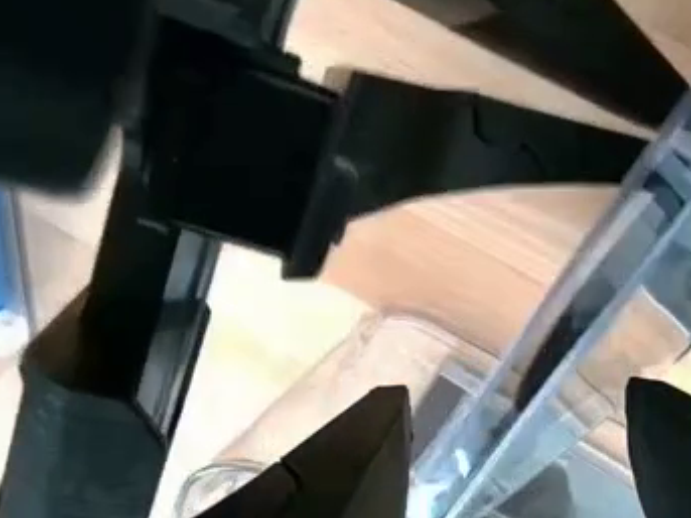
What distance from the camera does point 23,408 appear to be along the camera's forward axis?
9.6 cm

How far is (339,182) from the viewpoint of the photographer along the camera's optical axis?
0.093 m

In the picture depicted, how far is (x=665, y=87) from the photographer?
0.353 feet

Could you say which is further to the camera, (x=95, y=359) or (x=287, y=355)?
(x=287, y=355)

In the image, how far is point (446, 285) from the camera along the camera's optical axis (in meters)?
0.252

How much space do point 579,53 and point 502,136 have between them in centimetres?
1.9

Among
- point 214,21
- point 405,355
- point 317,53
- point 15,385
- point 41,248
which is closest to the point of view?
point 214,21

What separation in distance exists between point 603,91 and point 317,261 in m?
0.056

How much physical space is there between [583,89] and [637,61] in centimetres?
1.0

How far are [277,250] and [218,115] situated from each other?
2.0 cm

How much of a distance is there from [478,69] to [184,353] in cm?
14.3

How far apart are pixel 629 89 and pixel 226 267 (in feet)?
0.716

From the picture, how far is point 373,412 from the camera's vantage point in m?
0.091

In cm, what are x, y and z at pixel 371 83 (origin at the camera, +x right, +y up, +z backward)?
(0.4, 2.4, -9.3)

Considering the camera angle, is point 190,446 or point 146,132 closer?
point 146,132

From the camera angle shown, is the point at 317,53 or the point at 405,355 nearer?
the point at 317,53

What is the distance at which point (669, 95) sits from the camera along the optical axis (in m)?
0.108

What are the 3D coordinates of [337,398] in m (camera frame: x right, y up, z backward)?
(-0.003, -0.062, -0.294)

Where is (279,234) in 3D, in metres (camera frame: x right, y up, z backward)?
(-0.009, 0.003, -0.094)

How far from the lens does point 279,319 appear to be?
0.975 ft

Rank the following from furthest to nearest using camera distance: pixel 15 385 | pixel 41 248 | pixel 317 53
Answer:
1. pixel 15 385
2. pixel 41 248
3. pixel 317 53

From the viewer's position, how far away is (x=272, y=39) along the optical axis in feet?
0.316

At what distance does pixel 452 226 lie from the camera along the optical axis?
241mm
